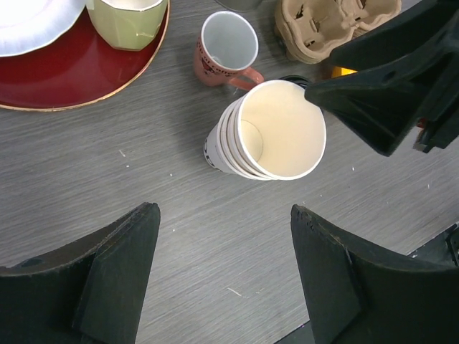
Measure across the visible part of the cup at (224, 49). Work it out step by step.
True span ≈ 7.0 cm
Endpoints: (196, 46), (256, 53)
Apparent span = √((256 − 196)² + (53 − 46)²) = 60 px
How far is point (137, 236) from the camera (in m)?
0.113
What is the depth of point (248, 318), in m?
0.403
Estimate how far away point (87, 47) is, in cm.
34.2
